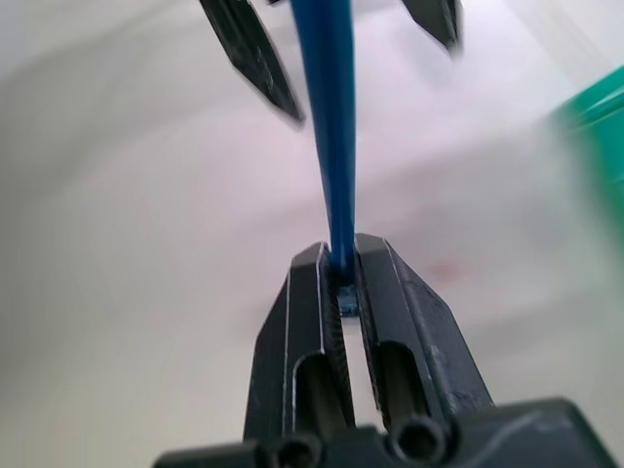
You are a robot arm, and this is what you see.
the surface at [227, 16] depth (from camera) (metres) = 0.147
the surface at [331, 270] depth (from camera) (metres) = 0.089
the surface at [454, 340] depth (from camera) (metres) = 0.065
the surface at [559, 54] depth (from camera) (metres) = 0.236
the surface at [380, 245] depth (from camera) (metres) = 0.085
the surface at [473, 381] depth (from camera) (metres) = 0.060
